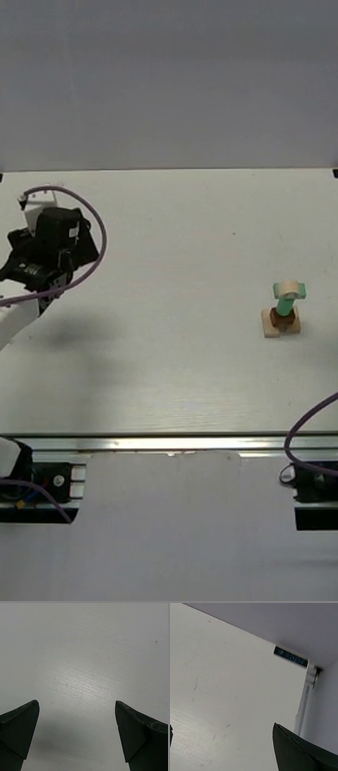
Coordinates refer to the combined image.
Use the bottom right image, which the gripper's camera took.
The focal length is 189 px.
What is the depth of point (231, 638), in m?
0.543
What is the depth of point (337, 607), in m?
0.416
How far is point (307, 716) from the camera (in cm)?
53.9
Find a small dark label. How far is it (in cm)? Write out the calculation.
Pixel: (291, 656)
Endpoints: (274, 649), (307, 664)
Size in pixels = √((307 - 274)² + (664 - 649)²) = 36 px
Physical size ≈ 11.0 cm
Distance = focal length · physical size / size in pixels = 189 · 11.0 / 36 = 57.8 cm
